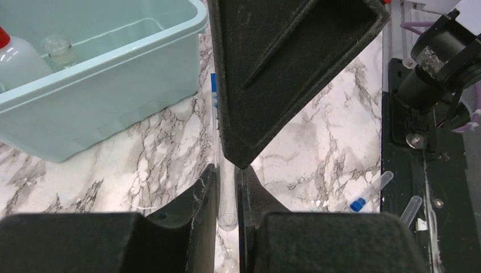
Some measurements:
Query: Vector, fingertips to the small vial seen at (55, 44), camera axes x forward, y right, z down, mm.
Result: (186, -251, -150)
